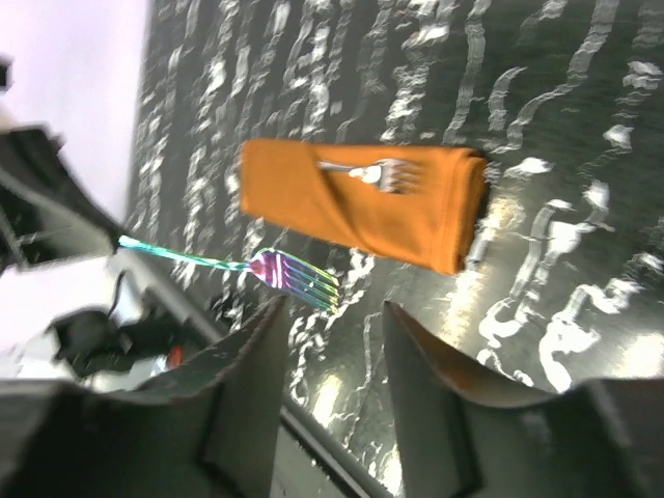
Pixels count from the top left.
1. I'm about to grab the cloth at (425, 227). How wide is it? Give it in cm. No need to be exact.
Roughly 8 centimeters.
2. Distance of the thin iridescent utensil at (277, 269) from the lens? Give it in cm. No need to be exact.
I'd estimate 21 centimeters.
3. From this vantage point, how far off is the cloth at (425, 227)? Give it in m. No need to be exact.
About 0.29 meters.
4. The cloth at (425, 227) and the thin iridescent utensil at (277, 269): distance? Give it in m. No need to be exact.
Roughly 0.12 meters in a straight line.
